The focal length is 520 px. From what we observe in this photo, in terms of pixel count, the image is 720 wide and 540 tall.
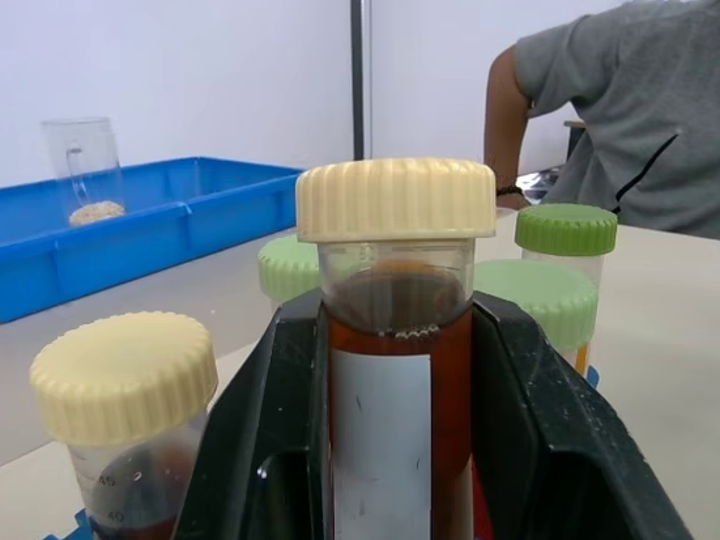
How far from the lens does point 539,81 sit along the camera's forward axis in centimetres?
84.1

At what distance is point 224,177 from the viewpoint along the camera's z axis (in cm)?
69.4

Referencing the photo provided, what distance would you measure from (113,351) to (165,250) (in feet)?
1.228

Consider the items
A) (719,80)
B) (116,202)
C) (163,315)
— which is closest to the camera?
(163,315)

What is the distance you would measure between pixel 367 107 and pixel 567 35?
0.544 m

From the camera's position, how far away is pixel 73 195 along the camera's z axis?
0.523 meters

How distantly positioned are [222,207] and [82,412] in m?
0.416

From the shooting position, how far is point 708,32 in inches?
27.64

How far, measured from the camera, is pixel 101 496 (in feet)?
0.308

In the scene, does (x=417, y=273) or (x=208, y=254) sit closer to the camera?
(x=417, y=273)

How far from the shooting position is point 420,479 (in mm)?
78

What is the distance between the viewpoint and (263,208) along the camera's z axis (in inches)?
20.74

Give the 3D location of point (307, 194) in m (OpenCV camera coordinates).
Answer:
(-0.008, -0.011, 0.075)

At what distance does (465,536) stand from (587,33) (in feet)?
2.864

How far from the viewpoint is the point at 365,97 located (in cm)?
124.7

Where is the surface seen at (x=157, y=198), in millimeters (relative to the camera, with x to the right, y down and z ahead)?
(-256, -91, 648)

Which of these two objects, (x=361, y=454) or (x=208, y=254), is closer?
(x=361, y=454)

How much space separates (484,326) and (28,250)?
372 millimetres

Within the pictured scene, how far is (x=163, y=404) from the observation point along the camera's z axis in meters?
0.091

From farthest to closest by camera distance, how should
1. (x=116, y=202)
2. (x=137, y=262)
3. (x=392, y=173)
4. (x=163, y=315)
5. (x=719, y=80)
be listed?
(x=719, y=80) > (x=116, y=202) > (x=137, y=262) > (x=163, y=315) > (x=392, y=173)

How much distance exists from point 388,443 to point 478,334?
0.022 metres

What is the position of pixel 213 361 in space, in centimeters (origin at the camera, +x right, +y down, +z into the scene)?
(-2.9, 1.8, 10.2)

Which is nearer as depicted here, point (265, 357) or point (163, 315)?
point (265, 357)
